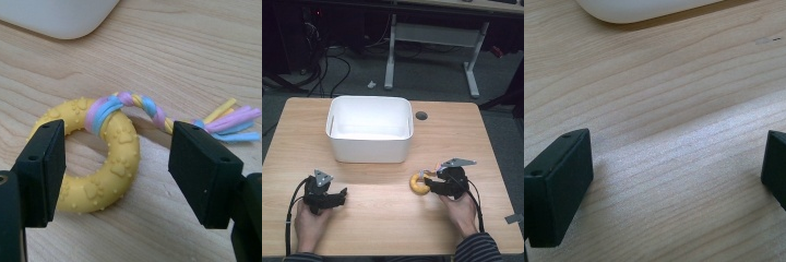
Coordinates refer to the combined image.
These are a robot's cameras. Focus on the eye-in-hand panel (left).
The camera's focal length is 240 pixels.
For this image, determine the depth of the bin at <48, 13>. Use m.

0.162 meters

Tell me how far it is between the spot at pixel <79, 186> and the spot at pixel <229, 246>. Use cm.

8.5 centimeters

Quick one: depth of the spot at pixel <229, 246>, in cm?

13.1 centimeters

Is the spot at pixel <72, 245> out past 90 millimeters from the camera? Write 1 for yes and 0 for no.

1

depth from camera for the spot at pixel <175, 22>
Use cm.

20.3 centimeters

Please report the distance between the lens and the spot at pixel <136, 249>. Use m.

0.128 meters

